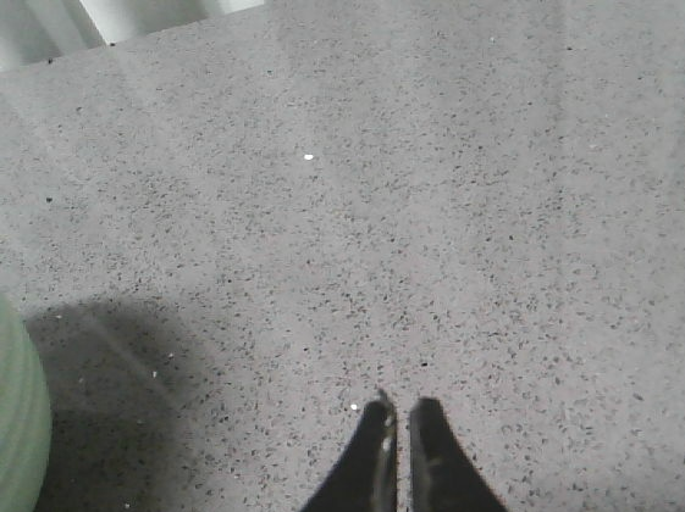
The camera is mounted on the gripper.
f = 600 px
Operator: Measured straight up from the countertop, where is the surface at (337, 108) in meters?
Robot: Approx. 0.000 m
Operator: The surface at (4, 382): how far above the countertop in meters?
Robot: Approx. 0.078 m
